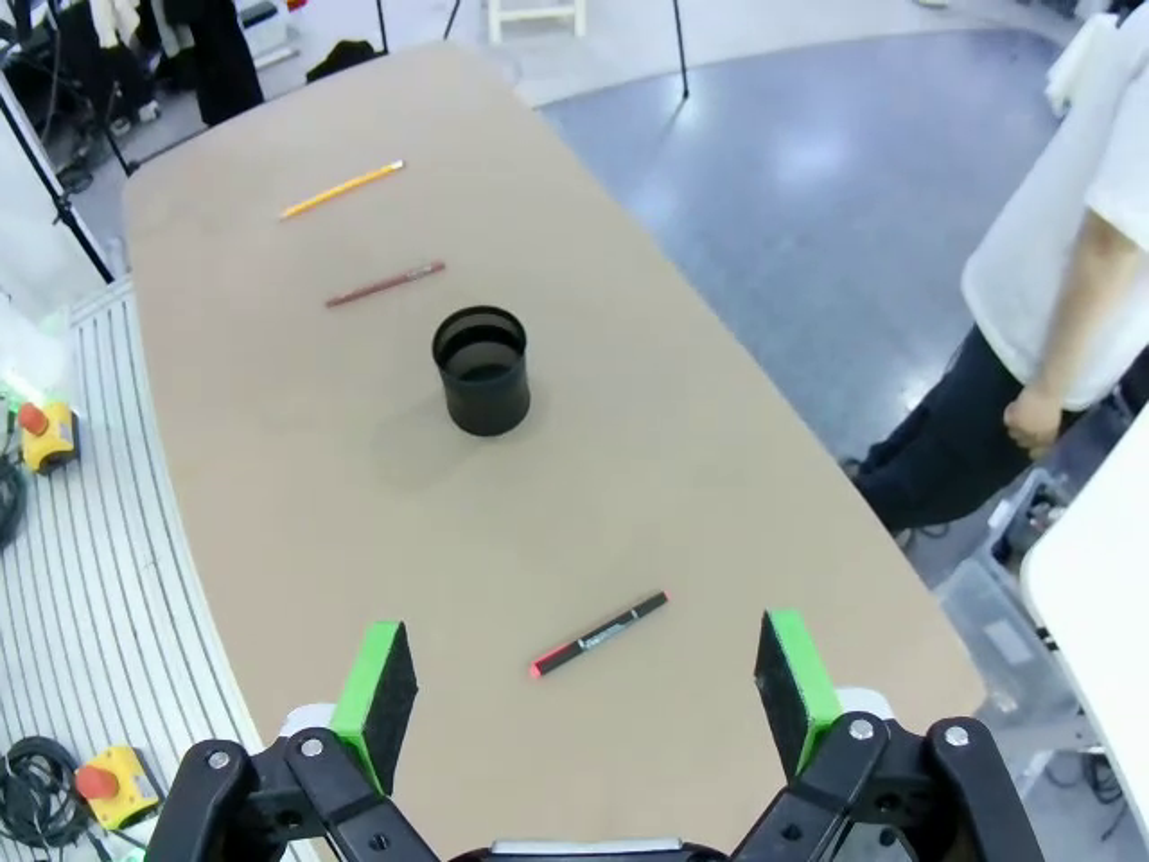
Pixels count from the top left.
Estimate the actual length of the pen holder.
~12.0 centimetres
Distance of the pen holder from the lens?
~60.4 centimetres
